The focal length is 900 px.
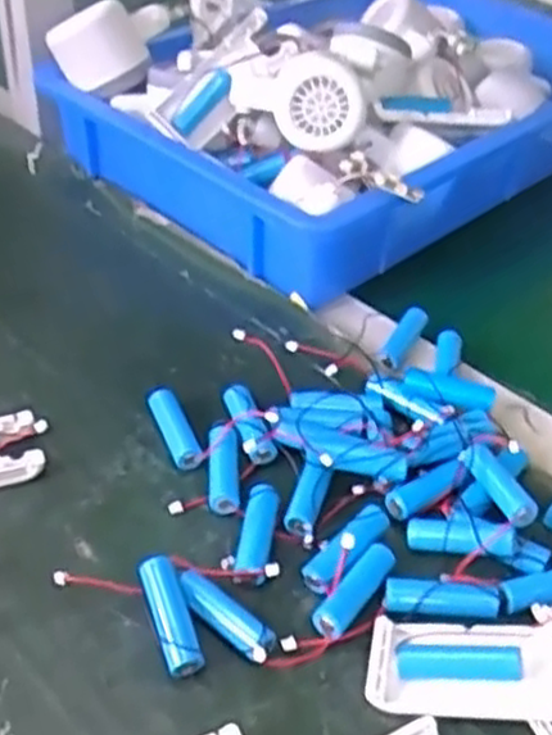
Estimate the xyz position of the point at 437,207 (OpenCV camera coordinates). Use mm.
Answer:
(104, -104, 578)

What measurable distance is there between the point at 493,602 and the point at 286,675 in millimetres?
96

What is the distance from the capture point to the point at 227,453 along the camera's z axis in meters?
0.45

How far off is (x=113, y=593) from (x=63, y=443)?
105 mm

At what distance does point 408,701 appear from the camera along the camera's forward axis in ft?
1.18

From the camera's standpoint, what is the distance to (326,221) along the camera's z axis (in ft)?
1.66

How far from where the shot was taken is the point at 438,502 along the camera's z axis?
43.5cm

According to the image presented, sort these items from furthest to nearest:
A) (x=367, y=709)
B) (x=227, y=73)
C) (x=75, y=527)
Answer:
(x=227, y=73) → (x=75, y=527) → (x=367, y=709)

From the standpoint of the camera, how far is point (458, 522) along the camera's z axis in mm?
414

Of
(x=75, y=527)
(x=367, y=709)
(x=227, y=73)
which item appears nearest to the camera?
(x=367, y=709)

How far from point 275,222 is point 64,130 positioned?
21.2 cm

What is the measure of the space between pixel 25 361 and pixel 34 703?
209 mm

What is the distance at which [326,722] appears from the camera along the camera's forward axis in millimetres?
356

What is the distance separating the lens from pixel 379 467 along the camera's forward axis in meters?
0.43

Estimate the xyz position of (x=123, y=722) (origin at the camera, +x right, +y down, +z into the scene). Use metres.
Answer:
(-0.058, 0.137, 0.355)

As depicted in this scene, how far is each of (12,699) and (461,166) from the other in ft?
1.29

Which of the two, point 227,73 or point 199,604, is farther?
point 227,73

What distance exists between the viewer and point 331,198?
51.6 cm

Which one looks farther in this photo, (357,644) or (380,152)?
(380,152)

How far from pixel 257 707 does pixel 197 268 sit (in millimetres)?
291

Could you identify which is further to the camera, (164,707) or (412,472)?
(412,472)

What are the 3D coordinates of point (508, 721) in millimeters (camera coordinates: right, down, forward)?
(91, 138, 349)

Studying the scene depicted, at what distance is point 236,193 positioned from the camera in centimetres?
52.4
